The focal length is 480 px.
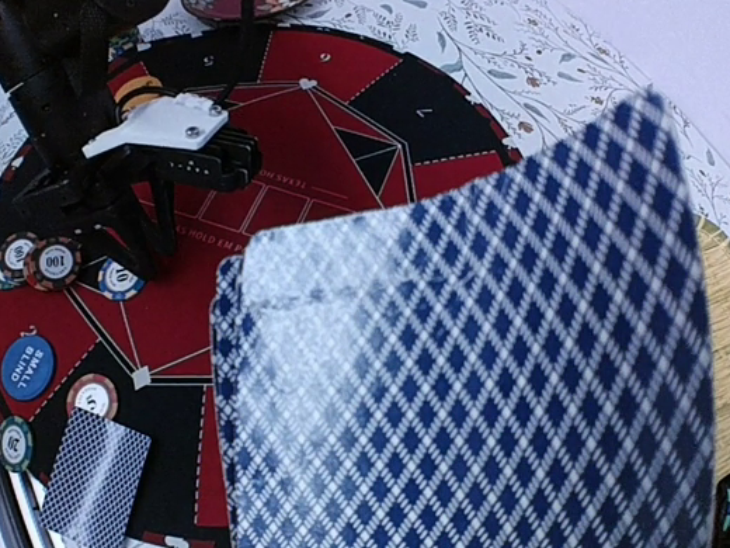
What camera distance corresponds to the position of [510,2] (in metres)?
0.521

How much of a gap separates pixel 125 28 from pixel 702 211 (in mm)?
486

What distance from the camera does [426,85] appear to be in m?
0.423

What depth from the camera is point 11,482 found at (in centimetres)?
25.6

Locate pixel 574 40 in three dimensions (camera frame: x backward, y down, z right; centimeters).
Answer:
(-49.4, -28.6, 25.1)

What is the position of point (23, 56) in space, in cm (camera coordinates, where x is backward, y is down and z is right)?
(-18.7, -11.4, -17.7)

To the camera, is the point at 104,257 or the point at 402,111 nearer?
the point at 104,257

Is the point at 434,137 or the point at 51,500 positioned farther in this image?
the point at 434,137

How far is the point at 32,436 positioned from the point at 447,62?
481 millimetres

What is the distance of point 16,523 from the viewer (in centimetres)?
24.1

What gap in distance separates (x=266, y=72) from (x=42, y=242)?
0.251m

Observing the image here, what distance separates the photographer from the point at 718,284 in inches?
12.85

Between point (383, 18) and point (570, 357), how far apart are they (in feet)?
1.698

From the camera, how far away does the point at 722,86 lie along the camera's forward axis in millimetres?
394

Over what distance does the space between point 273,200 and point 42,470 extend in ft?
0.836

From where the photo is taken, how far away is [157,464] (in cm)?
26.0

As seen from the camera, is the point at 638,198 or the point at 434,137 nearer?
the point at 638,198

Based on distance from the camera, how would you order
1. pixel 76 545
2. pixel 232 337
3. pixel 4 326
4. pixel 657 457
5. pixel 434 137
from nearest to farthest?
pixel 657 457, pixel 232 337, pixel 76 545, pixel 4 326, pixel 434 137

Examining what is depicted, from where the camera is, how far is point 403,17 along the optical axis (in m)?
0.481

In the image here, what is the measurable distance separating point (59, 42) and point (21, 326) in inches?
8.53

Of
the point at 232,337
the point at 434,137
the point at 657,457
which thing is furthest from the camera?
the point at 434,137

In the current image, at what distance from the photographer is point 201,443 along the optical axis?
0.881 ft

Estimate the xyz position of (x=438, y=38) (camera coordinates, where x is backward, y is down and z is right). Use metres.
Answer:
(-0.465, -0.252, 0.077)
